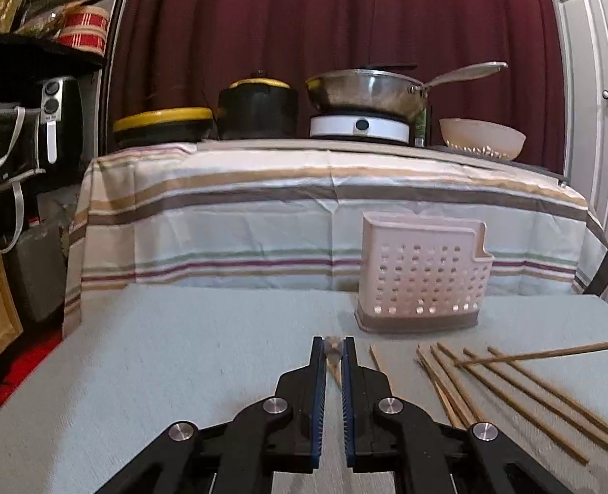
Input: What is the true 3D distance from the point at (390, 40) to the point at (512, 275)?
Output: 0.89 metres
Input: What depth does the camera see the point at (512, 275) at?
Output: 0.55 metres
Input: I need the actual distance from the point at (535, 202) to the point at (433, 67), not the on-screen one.
Output: 0.69 metres
